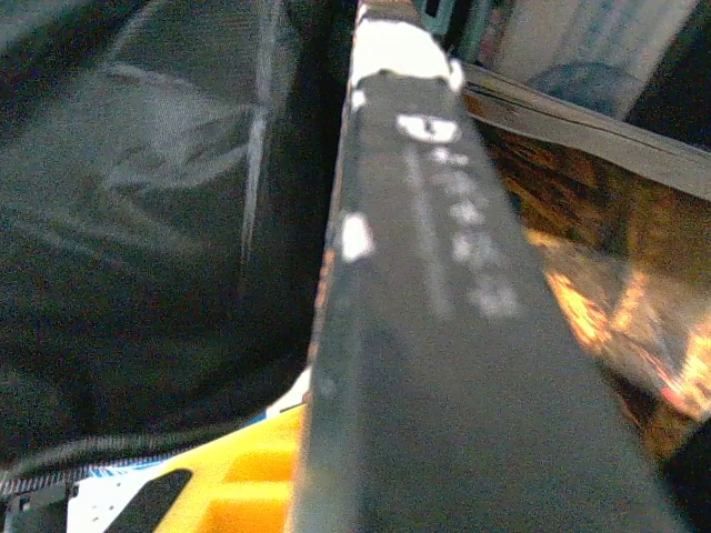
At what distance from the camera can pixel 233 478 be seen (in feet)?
0.205

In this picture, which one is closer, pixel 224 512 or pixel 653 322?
pixel 224 512

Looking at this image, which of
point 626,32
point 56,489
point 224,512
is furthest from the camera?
point 56,489

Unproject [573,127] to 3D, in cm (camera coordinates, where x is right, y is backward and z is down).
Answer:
(9.1, -17.9, -5.8)

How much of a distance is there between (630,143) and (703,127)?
2.9cm

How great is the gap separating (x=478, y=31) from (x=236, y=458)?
240mm

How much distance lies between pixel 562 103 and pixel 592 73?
2.1 cm

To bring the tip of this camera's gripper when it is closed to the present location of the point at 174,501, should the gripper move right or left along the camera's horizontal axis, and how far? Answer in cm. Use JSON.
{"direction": "left", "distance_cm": 2.5}

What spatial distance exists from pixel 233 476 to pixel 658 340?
0.633 ft

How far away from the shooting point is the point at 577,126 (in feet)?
0.585

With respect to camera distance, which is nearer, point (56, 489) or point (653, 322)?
point (653, 322)

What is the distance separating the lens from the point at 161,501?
0.187 ft

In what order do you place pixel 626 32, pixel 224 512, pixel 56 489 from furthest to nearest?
1. pixel 56 489
2. pixel 626 32
3. pixel 224 512

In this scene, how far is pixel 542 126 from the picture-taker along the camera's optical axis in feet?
0.623

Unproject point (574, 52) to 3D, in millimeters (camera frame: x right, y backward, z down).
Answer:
(100, -195, -97)

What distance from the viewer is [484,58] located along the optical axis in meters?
0.233

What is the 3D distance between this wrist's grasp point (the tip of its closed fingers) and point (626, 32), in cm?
18.8

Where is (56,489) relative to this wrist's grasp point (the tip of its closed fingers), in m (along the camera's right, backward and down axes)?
(-0.260, -0.282, 0.160)

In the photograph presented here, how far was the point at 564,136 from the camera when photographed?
0.182 meters

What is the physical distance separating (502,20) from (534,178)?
0.083 meters

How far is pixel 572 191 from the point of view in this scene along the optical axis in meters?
0.194

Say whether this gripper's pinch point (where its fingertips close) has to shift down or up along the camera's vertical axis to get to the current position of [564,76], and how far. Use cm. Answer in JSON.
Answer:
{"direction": "up", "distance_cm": 12.3}

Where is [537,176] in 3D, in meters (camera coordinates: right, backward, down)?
(0.087, -0.206, -0.043)

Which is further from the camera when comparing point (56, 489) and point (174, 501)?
point (56, 489)

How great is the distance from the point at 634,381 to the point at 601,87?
0.441 ft

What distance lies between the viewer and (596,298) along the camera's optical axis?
203 mm

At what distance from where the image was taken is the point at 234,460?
67mm
